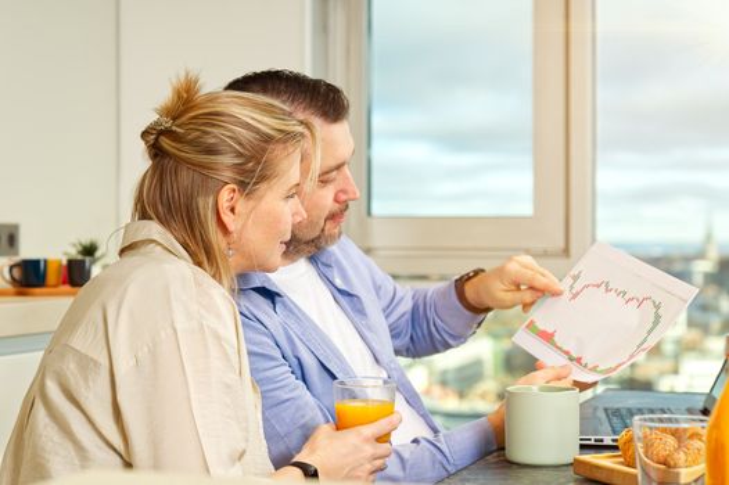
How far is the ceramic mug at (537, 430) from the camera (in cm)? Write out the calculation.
Opposite edges: (543, 384), (543, 466)
Actual span ≈ 12.2 cm
Apparent span = 466 − 384 = 82 px
Focal length ≈ 990 px
Distance from the camera = focal length × actual span ÷ apparent span = 990 × 12.2 ÷ 82 = 147.3 cm
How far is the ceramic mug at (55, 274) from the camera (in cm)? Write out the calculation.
Opposite edges: (54, 258), (53, 287)
Actual span ≈ 7.9 cm
Apparent span = √((54 − 53)² + (287 − 258)²) = 29 px
Distance from the camera = focal length × actual span ÷ apparent span = 990 × 7.9 ÷ 29 = 269.7 cm
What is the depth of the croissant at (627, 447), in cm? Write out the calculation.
Opposite edges: (626, 428), (631, 467)
Actual span ≈ 5.5 cm
Apparent span = √((631 − 626)² + (467 − 428)²) = 39 px
Distance from the camera = focal length × actual span ÷ apparent span = 990 × 5.5 ÷ 39 = 139.6 cm
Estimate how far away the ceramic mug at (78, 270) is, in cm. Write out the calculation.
Opposite edges: (79, 257), (79, 287)
Actual span ≈ 8.3 cm
Apparent span = 287 − 257 = 30 px
Distance from the camera = focal length × actual span ÷ apparent span = 990 × 8.3 ÷ 30 = 273.9 cm
